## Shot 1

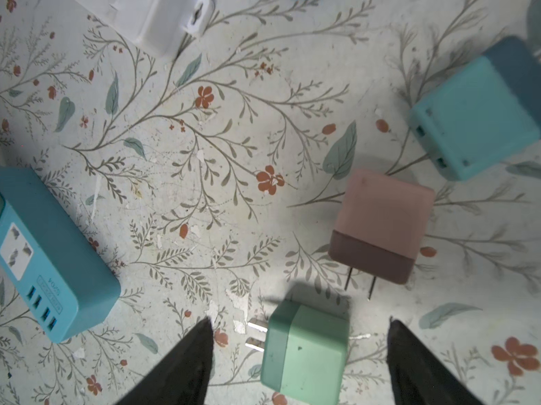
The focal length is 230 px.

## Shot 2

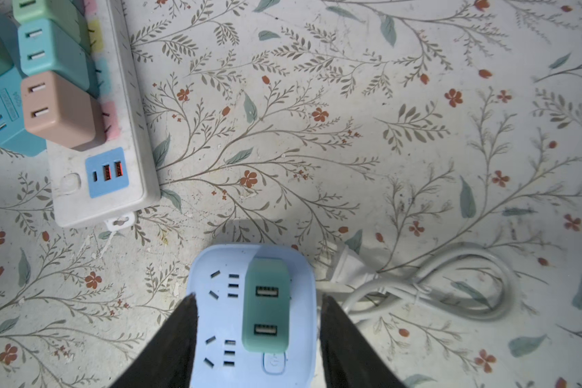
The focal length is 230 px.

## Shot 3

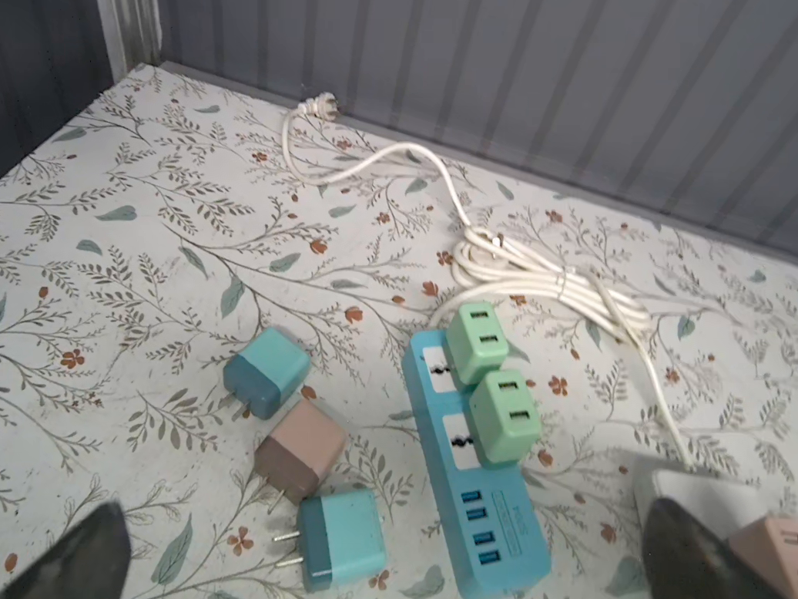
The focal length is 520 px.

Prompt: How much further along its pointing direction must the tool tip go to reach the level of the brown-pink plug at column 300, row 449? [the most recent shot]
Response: about 6.7 inches

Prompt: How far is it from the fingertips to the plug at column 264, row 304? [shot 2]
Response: about 1.6 inches

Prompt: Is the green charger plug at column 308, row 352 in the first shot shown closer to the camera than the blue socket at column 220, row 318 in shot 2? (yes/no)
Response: yes

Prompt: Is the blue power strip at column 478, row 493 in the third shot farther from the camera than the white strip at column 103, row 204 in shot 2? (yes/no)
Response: yes

